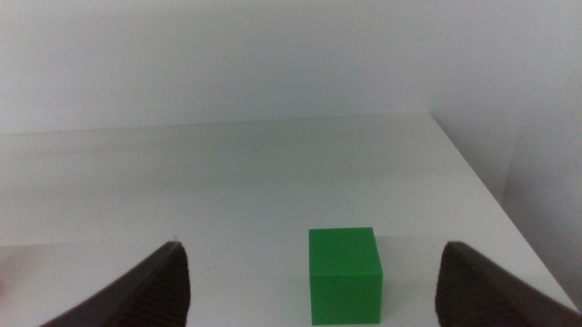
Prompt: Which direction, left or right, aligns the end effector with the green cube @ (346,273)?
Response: Right!

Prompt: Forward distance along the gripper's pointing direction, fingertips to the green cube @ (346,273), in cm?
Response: The green cube @ (346,273): 14.1 cm.

